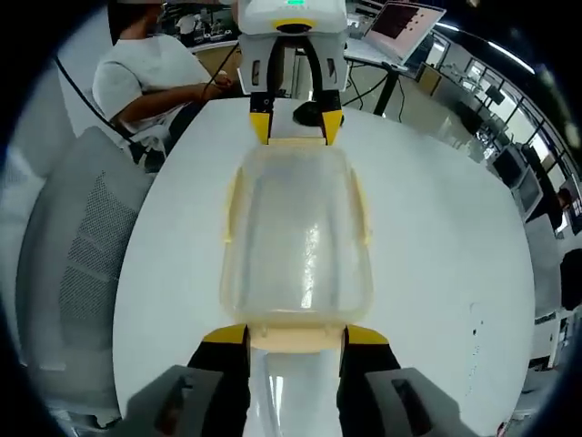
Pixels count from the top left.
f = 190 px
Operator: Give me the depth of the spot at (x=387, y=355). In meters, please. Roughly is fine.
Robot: 0.07 m or so.
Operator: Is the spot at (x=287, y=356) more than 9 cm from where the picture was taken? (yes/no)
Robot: yes
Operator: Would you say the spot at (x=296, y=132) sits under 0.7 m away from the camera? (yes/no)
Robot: yes
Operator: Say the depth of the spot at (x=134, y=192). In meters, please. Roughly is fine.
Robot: Its depth is about 0.25 m.
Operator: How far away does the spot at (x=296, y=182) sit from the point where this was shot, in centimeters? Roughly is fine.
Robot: Roughly 20 cm from the viewpoint.
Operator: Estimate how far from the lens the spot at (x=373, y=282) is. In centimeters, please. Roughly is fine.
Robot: Estimated at 22 cm.
